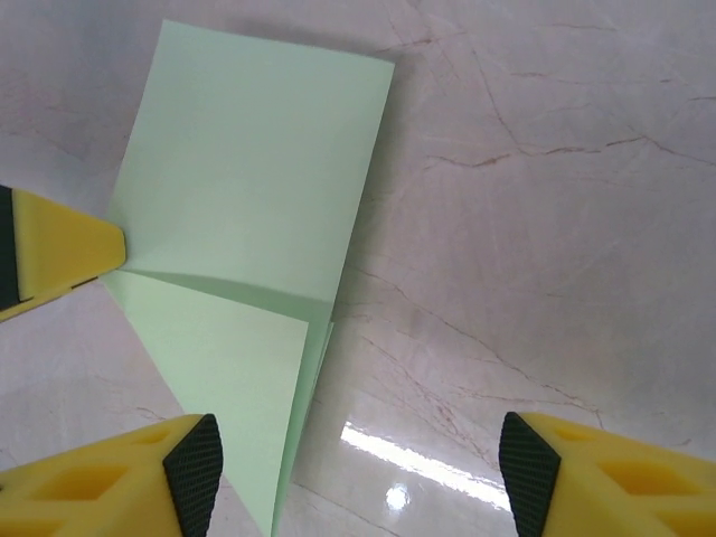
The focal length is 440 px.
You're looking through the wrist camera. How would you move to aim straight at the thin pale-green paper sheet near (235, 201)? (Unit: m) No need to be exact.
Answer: I'd say 0.05 m to the left and 0.02 m up.
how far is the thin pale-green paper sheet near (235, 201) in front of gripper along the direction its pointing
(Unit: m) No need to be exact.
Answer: Something like 0.10 m.
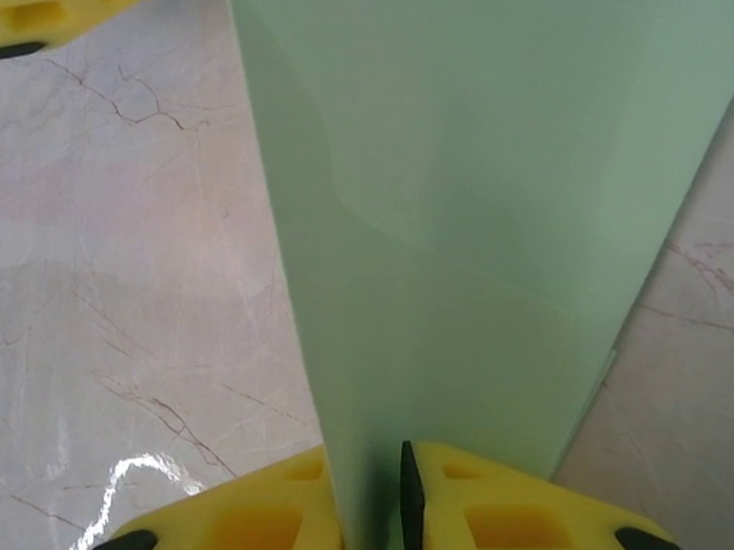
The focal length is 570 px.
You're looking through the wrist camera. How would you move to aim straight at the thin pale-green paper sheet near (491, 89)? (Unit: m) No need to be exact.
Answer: I'd say 0.02 m to the right and 0.06 m up.
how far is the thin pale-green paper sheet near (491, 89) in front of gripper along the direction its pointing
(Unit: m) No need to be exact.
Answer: Something like 0.03 m.
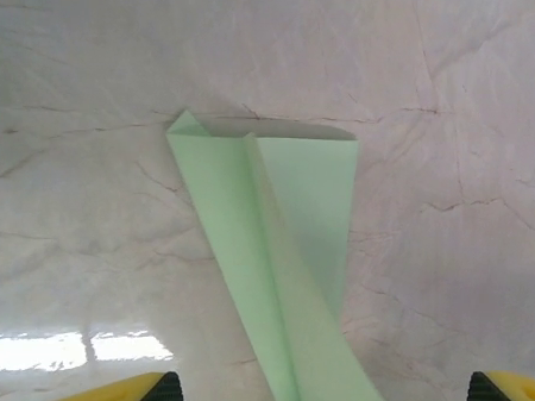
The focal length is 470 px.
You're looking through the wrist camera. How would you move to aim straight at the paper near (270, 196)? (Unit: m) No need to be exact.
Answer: I'd say 0.02 m to the left and 0.00 m up.
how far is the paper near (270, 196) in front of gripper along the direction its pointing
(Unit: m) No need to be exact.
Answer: Something like 0.09 m.
